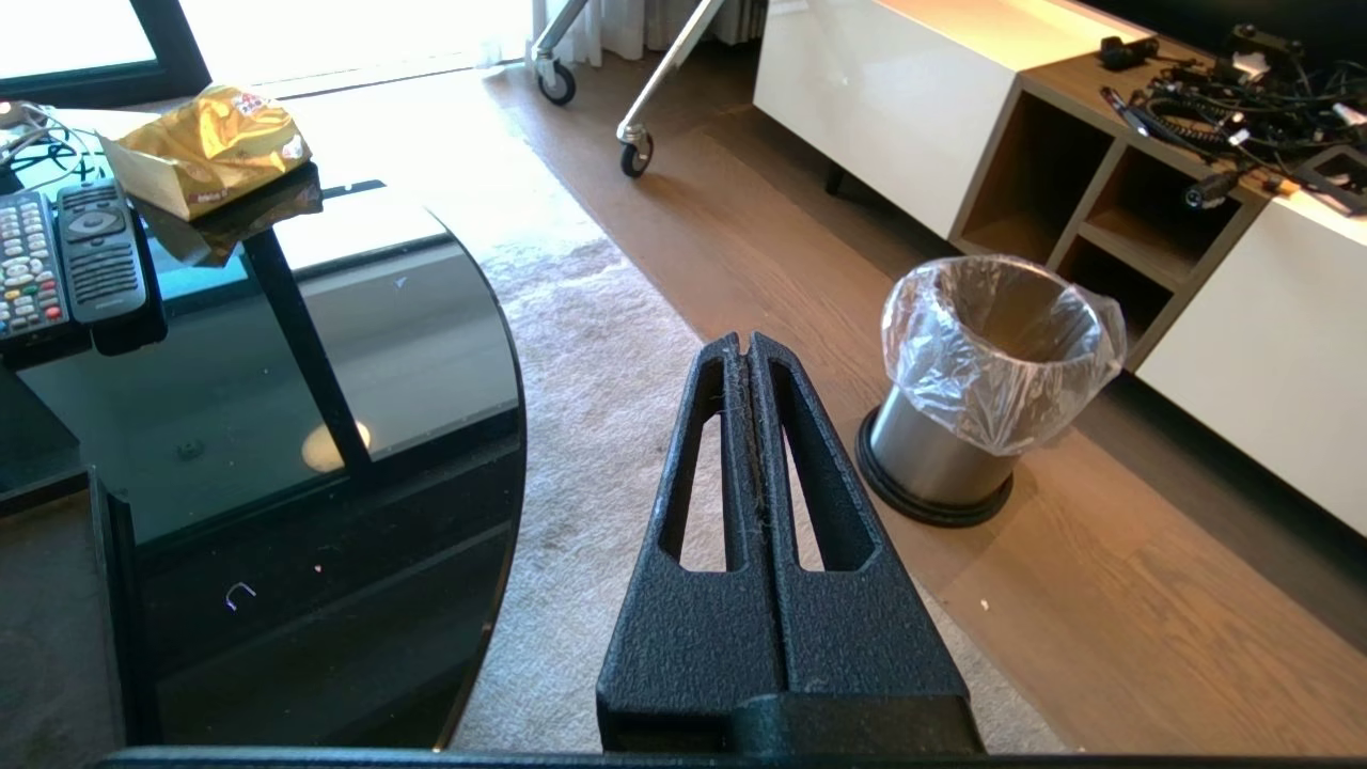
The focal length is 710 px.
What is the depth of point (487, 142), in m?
1.583
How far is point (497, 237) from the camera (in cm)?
133.1
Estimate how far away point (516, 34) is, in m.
1.823
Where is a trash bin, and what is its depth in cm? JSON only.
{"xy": [970, 372], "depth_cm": 74.3}
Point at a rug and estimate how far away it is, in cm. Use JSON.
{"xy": [610, 345], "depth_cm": 115.4}
